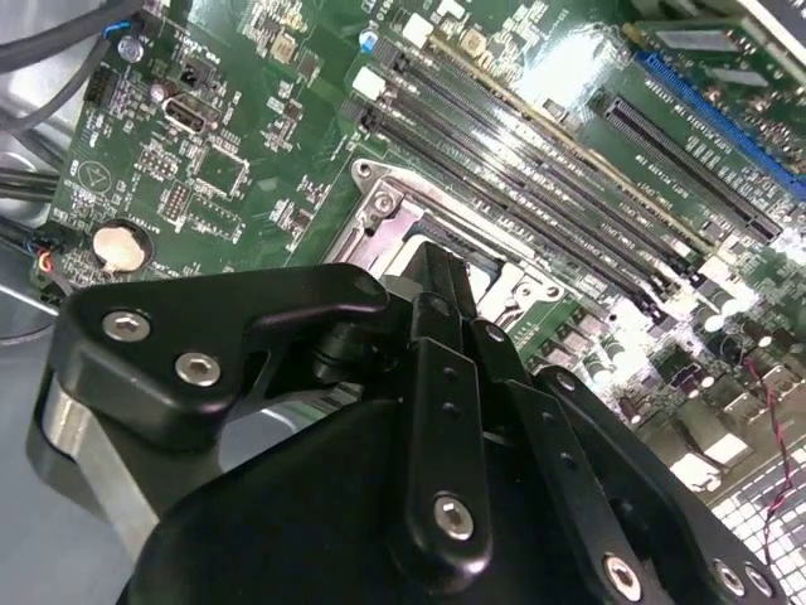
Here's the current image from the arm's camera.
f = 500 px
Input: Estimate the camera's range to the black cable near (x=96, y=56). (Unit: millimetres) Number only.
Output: 148
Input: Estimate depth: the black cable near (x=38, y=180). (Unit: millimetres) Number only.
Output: 202
